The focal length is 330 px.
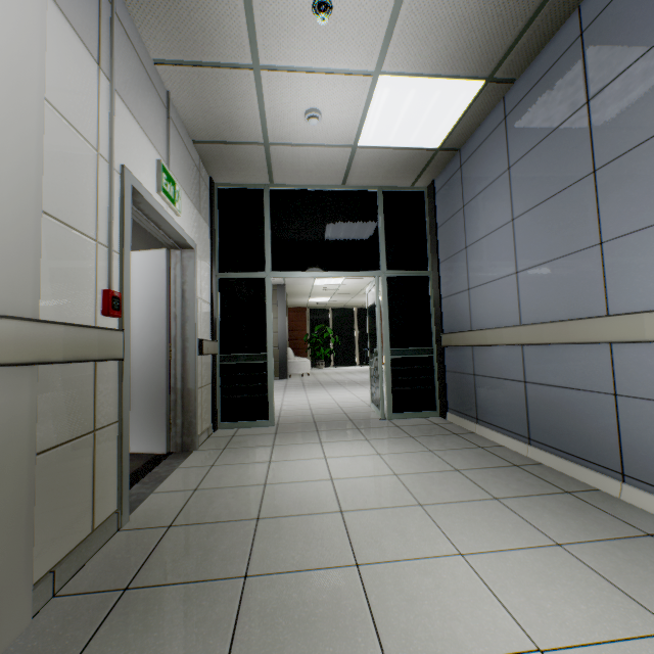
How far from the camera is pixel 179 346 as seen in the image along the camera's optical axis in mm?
3365

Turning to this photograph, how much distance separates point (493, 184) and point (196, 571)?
382 centimetres

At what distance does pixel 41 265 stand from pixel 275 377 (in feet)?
32.7

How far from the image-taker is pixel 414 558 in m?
1.53

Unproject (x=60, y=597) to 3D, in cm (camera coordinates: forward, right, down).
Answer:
(136, -111, 112)

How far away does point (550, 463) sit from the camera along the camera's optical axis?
2.59 m

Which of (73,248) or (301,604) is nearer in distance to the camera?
(301,604)

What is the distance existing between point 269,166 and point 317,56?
166 cm

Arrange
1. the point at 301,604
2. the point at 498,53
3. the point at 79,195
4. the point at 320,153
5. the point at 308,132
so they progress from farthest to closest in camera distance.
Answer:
the point at 320,153, the point at 308,132, the point at 498,53, the point at 79,195, the point at 301,604

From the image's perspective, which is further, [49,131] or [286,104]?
[286,104]

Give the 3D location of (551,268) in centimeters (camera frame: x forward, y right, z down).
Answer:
(255, 175, -46)

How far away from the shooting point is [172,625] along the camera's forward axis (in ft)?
3.93

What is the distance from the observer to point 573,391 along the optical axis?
7.80 ft

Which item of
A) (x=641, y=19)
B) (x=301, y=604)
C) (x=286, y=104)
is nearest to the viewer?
(x=301, y=604)

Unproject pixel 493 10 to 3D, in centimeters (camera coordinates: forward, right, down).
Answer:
(227, 115, -219)

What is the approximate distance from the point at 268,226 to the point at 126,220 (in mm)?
2586

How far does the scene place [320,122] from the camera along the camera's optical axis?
325 cm

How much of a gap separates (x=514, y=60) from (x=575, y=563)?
3481 mm

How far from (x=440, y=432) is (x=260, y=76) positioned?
12.9ft

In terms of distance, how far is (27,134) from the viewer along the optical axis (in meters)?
1.27

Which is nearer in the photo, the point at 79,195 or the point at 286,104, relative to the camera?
the point at 79,195

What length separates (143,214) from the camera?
256cm

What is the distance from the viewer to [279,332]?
11219 millimetres
